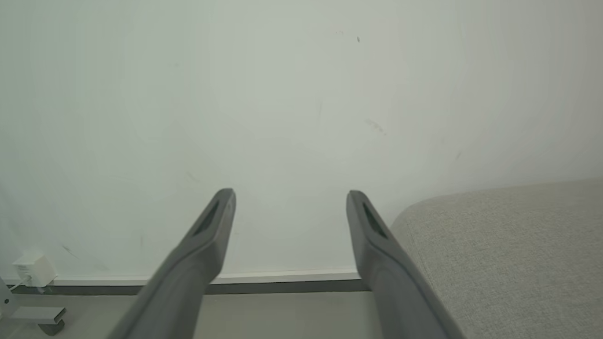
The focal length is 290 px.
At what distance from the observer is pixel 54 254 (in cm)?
81.4

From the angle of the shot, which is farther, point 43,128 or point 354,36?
point 43,128

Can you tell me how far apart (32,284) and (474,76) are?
1.285 meters

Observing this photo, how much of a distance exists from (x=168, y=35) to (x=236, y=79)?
0.500 feet

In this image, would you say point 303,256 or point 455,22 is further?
point 303,256

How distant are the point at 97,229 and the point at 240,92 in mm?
577

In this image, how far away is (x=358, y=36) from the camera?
513mm

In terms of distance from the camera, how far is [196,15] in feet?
1.732

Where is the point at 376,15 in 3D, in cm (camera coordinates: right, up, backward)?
(12.8, 26.5, -49.8)

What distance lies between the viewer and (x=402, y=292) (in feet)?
0.239

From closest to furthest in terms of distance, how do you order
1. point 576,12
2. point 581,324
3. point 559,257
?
point 581,324 < point 559,257 < point 576,12

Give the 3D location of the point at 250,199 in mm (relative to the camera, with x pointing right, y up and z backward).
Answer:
(-123, -70, -665)

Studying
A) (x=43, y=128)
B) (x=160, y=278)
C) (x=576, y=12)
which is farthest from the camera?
(x=43, y=128)

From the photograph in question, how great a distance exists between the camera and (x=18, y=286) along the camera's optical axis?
0.857 meters

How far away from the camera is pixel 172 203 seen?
0.694m

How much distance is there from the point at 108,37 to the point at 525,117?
2.711 feet

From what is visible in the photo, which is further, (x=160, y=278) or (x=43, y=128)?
(x=43, y=128)

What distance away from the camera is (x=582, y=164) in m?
0.554

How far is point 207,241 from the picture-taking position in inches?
3.19

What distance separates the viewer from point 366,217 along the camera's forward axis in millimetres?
100

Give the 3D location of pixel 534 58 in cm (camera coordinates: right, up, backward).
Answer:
(40.4, 19.4, -49.5)

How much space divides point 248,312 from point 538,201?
0.663 metres

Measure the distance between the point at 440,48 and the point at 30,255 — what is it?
122.0 cm
